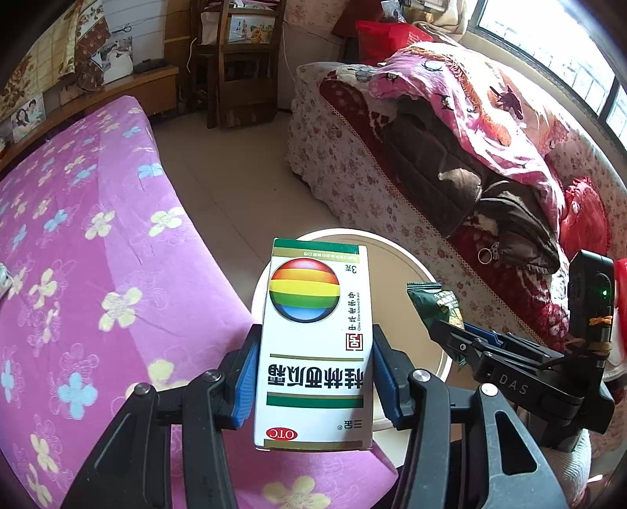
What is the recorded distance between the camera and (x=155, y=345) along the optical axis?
13.2 centimetres

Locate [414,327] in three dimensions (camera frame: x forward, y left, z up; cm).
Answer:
(35.3, -16.2, -9.3)

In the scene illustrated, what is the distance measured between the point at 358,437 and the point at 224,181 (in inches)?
38.41

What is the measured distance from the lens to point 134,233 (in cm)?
17.4

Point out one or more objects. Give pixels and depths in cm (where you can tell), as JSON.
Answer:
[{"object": "pink blanket", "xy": [462, 89], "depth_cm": 36.4}, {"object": "table", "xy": [78, 243]}, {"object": "tiled floor", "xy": [231, 184], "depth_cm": 87.5}]

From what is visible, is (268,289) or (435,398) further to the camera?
(268,289)

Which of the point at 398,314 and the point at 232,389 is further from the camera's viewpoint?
the point at 398,314

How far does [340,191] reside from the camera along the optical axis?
75.0 cm

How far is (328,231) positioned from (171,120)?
1534 millimetres

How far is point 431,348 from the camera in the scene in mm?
301

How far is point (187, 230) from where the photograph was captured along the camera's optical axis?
189 millimetres

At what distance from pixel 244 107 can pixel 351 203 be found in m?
0.90

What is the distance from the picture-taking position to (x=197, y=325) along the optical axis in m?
0.15

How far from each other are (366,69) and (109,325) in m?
0.76

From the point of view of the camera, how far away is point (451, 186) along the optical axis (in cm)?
41.6

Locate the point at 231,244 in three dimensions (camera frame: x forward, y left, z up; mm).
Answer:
(727, 256, 77)

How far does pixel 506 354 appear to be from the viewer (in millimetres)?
112

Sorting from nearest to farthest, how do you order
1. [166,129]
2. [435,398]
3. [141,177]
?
[435,398] < [141,177] < [166,129]
